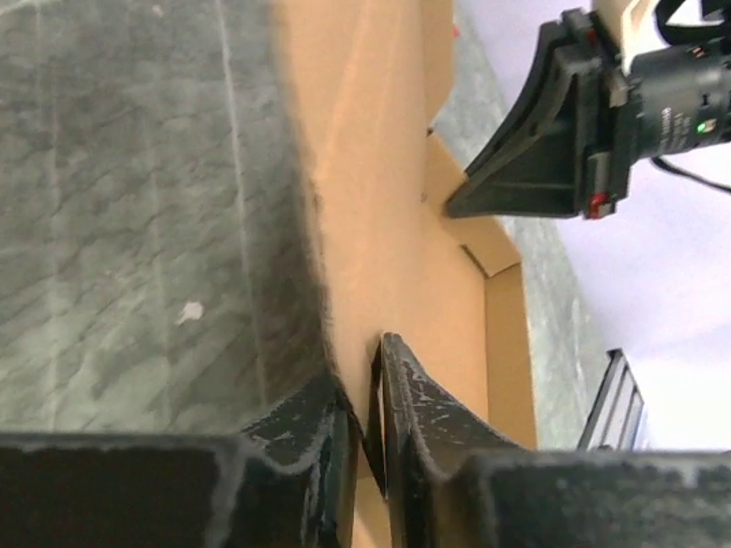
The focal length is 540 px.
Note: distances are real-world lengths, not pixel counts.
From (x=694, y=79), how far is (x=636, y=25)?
0.150 feet

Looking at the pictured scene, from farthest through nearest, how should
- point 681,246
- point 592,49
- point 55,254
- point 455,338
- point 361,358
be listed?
point 681,246 > point 455,338 > point 592,49 > point 55,254 > point 361,358

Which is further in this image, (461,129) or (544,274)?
(544,274)

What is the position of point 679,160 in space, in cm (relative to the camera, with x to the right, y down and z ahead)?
(32.8, -11.8, 54.7)

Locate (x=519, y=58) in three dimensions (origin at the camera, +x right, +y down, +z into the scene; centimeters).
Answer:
(17.3, -24.1, 59.6)

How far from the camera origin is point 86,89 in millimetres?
191

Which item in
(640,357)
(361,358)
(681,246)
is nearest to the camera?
(361,358)

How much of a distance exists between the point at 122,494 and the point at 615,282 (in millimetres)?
652

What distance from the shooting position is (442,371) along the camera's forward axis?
28.7 cm

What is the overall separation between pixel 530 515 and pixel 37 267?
0.168 m

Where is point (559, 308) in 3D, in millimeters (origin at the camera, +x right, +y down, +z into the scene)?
(189, 33, 514)

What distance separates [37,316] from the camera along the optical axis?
0.155m

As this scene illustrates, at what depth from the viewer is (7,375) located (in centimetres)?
14.5

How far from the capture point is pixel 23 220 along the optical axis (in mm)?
160

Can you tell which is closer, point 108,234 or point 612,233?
point 108,234

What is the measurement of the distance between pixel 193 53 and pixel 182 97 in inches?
1.05

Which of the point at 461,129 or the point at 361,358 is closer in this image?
the point at 361,358

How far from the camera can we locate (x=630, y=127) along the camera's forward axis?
25.9cm

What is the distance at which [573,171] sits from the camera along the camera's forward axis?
0.298 meters

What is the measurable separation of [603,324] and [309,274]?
49.6 centimetres

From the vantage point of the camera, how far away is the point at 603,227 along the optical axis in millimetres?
597

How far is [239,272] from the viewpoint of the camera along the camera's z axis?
218 millimetres
